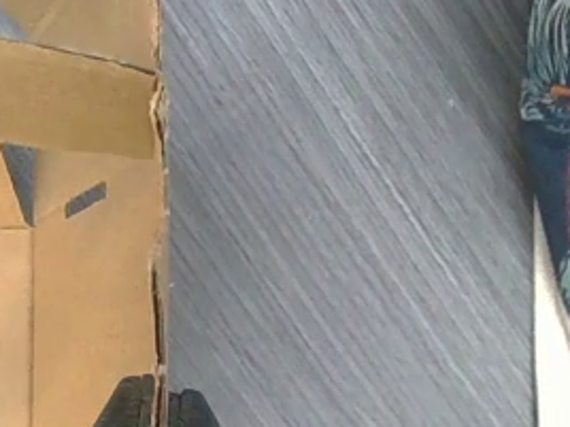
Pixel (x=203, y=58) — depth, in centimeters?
27.1 cm.
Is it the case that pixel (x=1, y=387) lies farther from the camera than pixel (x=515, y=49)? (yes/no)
No
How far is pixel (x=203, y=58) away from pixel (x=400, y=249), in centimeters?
Best guess: 9.0 cm.
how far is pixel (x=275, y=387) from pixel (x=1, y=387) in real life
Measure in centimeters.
Roughly 8.6 cm.
